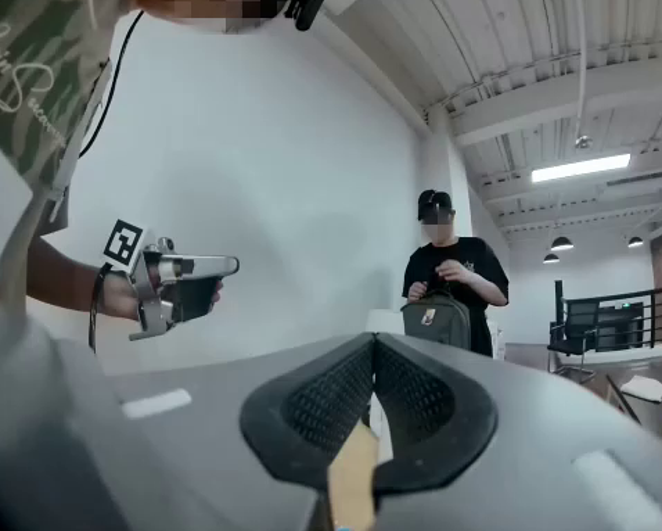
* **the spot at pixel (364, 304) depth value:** 106.3 cm
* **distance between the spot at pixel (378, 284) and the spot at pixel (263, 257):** 65.2 cm
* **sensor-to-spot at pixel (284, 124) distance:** 77.5 cm
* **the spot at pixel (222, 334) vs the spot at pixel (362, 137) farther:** The spot at pixel (362, 137)
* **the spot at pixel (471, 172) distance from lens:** 252.4 cm
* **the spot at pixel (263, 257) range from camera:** 74.0 cm
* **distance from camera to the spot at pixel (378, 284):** 114.0 cm
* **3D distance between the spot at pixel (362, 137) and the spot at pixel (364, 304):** 95.4 cm
